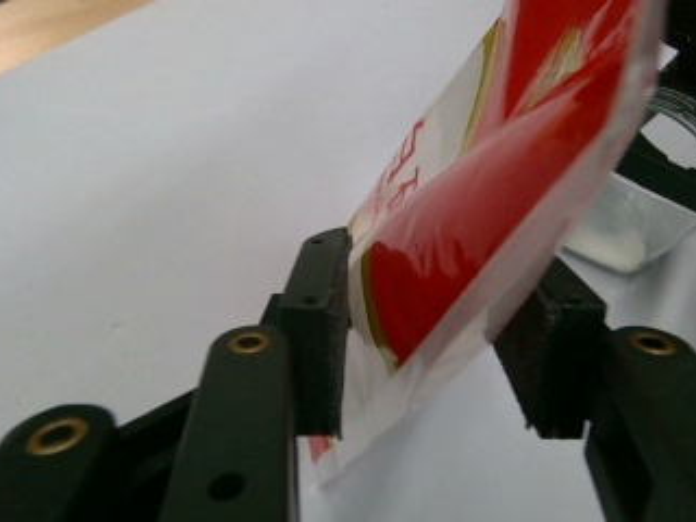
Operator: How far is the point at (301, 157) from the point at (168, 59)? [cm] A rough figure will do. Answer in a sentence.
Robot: Going straight from the point at (301, 157) to the point at (168, 59) covers 11 cm.
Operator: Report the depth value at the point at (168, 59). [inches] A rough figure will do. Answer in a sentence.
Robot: The z-distance from the camera to the point at (168, 59) is 12 in.
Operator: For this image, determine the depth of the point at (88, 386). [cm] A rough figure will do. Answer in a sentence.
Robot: The point at (88, 386) appears at a camera distance of 20 cm.
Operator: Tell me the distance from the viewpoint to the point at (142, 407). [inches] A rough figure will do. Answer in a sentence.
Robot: From where the picture was taken, the point at (142, 407) is about 8 in away.
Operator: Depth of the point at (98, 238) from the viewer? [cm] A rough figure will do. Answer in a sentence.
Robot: The point at (98, 238) appears at a camera distance of 23 cm.
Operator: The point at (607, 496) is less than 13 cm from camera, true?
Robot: Yes
